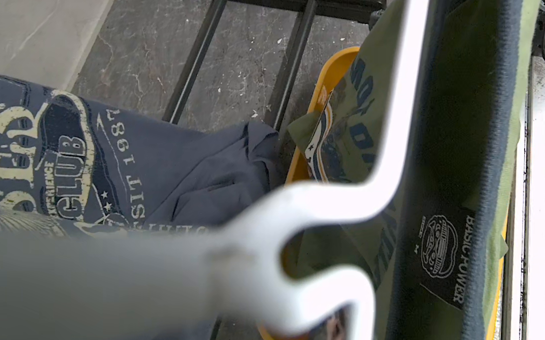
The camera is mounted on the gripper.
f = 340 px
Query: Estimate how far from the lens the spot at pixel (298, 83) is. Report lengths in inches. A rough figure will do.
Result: Close to 20 inches.
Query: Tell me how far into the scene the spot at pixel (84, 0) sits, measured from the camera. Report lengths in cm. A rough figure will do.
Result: The spot at pixel (84, 0) sits about 65 centimetres away.
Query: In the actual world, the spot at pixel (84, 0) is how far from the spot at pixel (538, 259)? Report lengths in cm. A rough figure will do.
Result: About 82 centimetres apart.
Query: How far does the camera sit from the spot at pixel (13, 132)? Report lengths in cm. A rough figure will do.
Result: Close to 32 centimetres.
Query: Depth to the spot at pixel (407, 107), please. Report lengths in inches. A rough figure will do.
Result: Its depth is about 3 inches.
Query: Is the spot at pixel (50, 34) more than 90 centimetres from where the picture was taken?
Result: no
